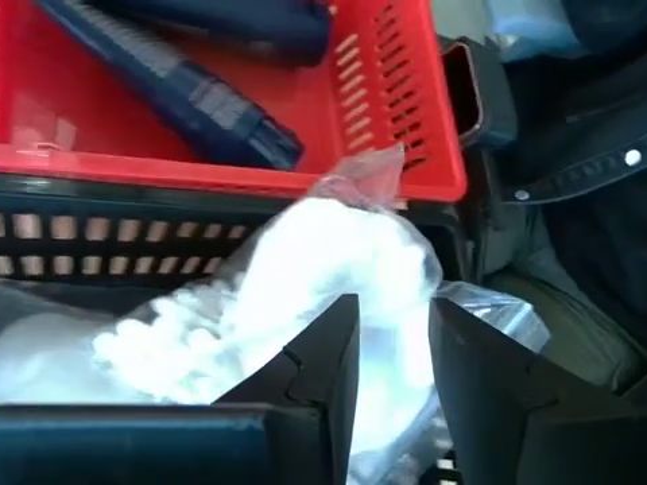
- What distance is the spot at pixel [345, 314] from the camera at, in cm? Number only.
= 9.2
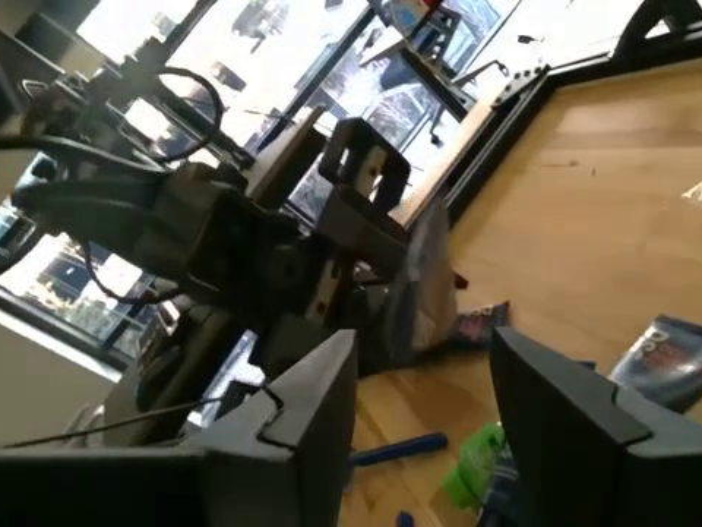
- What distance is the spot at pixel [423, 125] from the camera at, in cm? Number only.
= 332.7
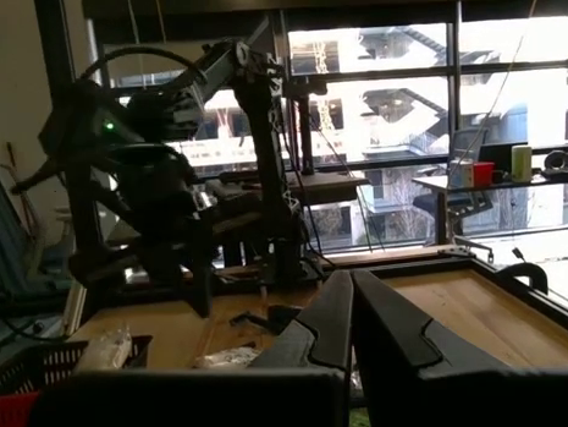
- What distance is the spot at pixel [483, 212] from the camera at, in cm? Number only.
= 326.9
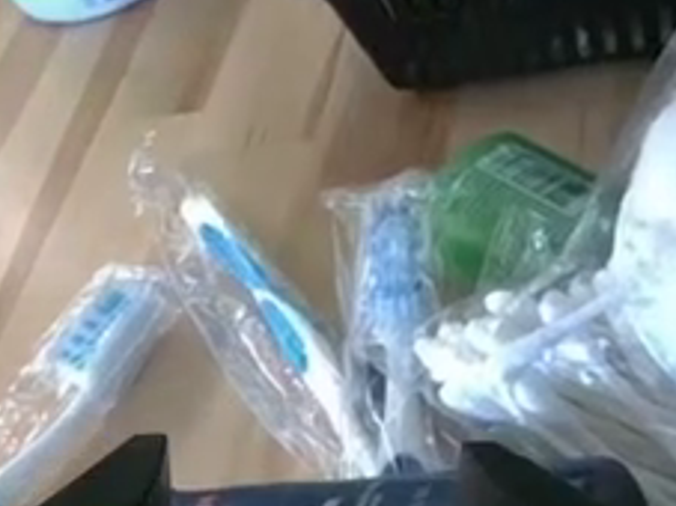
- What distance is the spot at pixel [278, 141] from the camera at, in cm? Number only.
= 31.6
